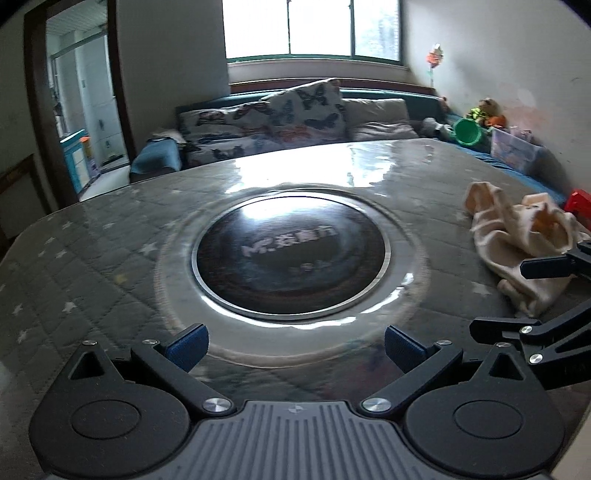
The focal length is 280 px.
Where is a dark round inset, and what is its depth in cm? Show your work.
Location: (290, 254)
Edge pixels: (194, 268), (387, 241)
Size in the image = sqrt((387 - 194)^2 + (268 - 241)^2) = 195 px
Actual size ≈ 22.7 cm
Distance from the camera = focal length * actual size / size in the image = 280 * 22.7 / 195 = 32.6 cm
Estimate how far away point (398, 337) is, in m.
0.121
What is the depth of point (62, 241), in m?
0.359
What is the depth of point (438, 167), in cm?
52.8
